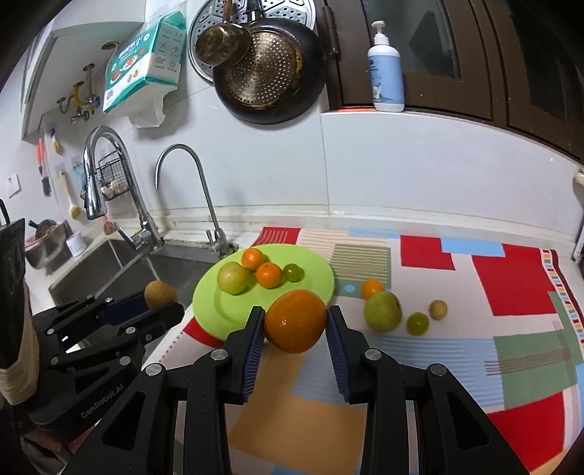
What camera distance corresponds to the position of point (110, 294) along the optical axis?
0.421 m

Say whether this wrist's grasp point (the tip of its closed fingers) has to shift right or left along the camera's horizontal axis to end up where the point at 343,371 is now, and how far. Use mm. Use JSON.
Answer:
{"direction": "right", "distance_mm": 17}

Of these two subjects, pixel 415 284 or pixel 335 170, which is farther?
pixel 335 170

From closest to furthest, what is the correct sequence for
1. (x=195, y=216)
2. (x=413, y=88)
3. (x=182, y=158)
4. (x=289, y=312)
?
(x=289, y=312) < (x=413, y=88) < (x=182, y=158) < (x=195, y=216)

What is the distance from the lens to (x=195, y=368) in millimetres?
65

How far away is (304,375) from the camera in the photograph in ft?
0.732

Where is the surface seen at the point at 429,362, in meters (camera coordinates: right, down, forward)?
(0.155, 0.129, 0.204)

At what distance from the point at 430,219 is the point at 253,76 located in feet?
1.402

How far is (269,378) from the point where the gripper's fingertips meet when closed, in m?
0.145

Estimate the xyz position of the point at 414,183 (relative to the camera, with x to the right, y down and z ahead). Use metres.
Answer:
(0.225, -0.128, 0.368)

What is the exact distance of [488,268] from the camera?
0.991ft

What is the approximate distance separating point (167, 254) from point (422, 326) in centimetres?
59.4

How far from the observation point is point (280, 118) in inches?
14.38

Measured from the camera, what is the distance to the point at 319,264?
1.189ft

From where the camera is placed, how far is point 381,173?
38.1 cm

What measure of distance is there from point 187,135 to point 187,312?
415 mm

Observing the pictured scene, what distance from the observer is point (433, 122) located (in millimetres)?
290

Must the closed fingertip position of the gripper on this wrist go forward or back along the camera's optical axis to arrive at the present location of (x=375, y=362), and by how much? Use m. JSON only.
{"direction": "back", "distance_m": 0.060}

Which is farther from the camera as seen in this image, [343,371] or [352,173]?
[352,173]

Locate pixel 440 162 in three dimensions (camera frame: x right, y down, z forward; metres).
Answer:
(0.266, -0.163, 0.325)

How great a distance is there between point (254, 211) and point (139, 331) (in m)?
0.432

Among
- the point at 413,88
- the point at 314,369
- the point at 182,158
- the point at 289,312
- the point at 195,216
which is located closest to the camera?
the point at 289,312

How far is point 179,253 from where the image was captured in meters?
0.535

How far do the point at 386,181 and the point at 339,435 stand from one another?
0.405m

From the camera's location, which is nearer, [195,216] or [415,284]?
[415,284]

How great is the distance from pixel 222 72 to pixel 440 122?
404 millimetres

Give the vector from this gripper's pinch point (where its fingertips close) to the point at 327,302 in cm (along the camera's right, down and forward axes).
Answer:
(4.1, 3.0, 16.0)
